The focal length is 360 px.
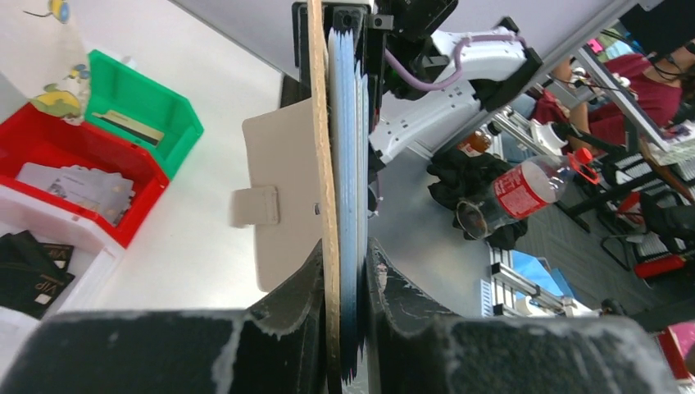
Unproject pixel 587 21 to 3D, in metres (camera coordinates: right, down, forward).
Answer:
(0.459, -0.346, 0.691)

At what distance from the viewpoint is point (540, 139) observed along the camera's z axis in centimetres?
138.9

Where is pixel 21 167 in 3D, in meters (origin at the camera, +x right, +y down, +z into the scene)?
(-0.425, -0.038, 0.451)

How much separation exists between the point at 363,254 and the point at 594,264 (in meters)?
3.66

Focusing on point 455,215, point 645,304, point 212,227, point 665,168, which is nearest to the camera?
point 212,227

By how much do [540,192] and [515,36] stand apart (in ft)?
1.14

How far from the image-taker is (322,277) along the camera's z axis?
100 mm

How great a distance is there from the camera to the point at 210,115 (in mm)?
658

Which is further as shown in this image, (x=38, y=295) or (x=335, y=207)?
(x=38, y=295)

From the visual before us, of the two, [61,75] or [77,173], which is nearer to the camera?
[61,75]

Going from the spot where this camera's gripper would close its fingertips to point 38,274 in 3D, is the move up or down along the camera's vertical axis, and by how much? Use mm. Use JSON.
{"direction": "down", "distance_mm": 70}

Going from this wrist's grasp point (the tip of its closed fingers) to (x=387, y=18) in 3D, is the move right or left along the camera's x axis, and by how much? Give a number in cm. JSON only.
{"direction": "right", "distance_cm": 2.7}

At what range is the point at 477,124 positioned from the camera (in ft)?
2.95

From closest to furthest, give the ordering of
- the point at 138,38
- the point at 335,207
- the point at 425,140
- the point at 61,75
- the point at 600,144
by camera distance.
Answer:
the point at 335,207 < the point at 61,75 < the point at 138,38 < the point at 425,140 < the point at 600,144

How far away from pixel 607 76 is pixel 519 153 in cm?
47.2

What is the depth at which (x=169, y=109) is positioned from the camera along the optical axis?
0.56m

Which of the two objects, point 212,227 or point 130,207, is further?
point 212,227

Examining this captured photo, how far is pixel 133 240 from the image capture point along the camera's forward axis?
1.606 feet

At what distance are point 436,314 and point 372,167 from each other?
56.7 centimetres

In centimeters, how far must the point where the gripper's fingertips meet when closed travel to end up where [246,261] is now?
45.5

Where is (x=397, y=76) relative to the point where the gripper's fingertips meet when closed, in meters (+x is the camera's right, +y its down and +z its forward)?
(0.049, -0.149, 0.232)

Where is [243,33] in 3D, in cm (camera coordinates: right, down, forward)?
(-26.5, -39.3, 84.4)

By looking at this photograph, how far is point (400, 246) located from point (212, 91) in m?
0.49

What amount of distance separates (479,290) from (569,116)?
3.106 feet

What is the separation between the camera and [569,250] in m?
2.93

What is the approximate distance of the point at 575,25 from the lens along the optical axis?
70.2 cm

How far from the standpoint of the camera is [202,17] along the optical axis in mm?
817
